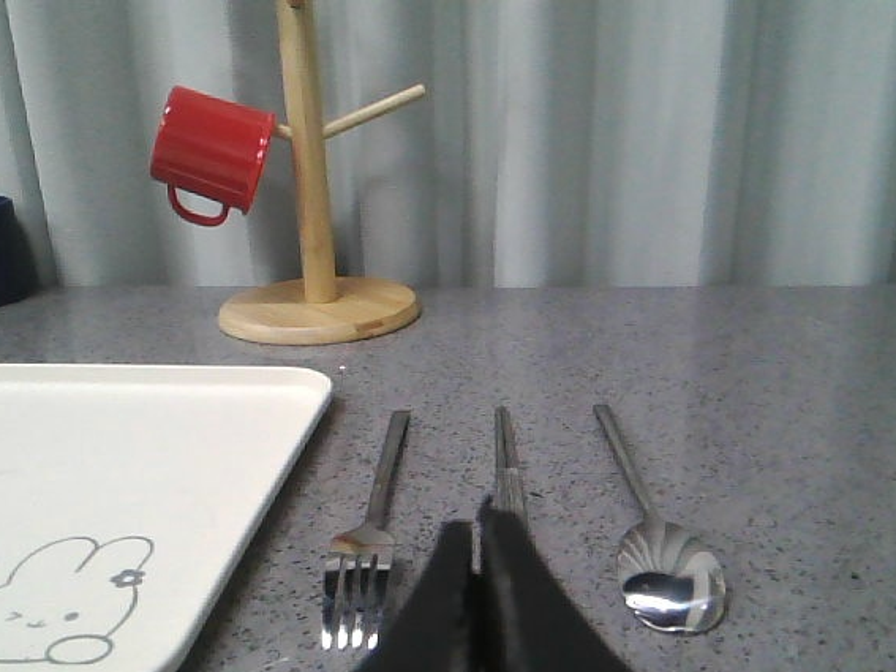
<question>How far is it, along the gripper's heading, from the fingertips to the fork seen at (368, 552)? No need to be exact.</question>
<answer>0.14 metres</answer>
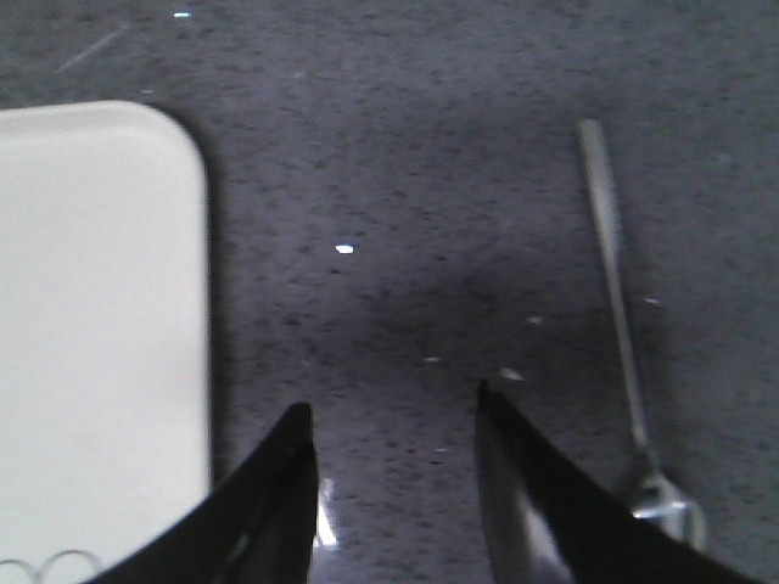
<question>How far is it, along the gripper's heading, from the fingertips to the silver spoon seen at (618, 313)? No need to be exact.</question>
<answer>0.11 metres</answer>
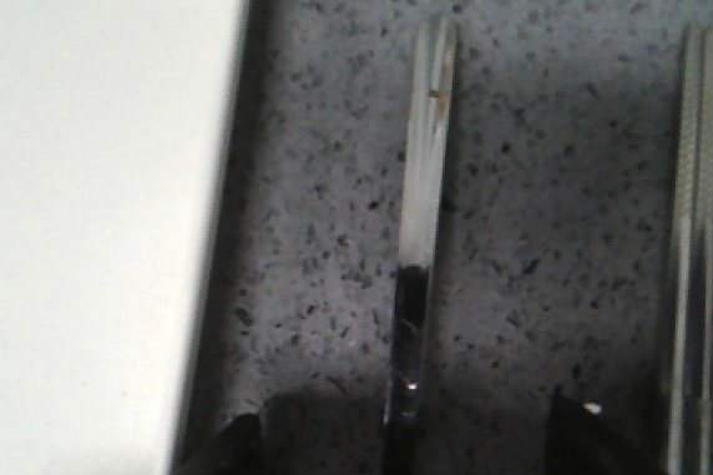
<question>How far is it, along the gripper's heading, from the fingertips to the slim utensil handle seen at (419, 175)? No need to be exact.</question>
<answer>0.03 metres</answer>
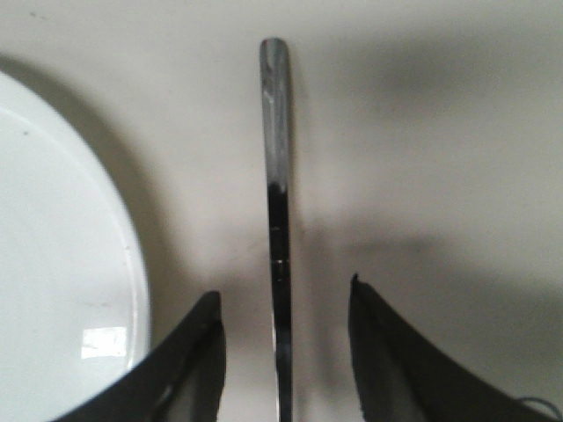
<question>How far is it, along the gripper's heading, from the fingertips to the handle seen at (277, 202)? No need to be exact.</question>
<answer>0.04 metres</answer>
